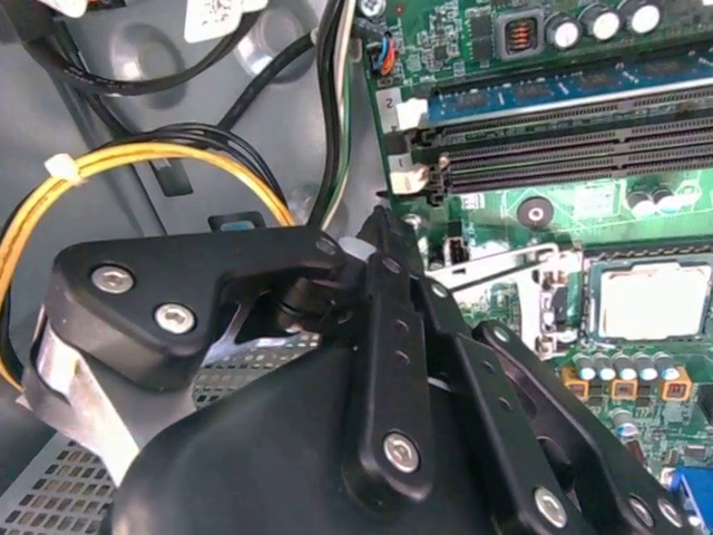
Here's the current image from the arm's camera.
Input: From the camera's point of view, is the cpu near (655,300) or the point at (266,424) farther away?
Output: the cpu near (655,300)
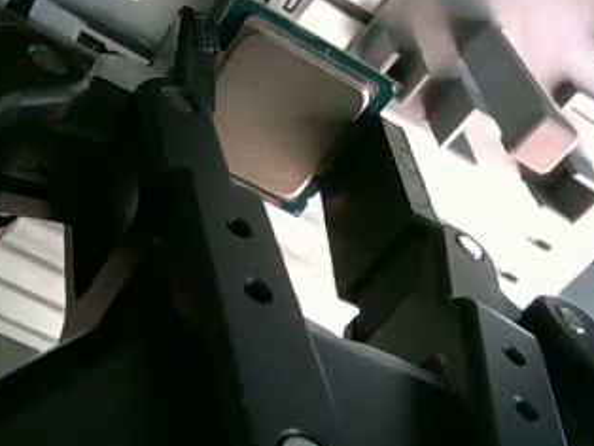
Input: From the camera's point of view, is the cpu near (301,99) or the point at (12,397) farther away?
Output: the cpu near (301,99)
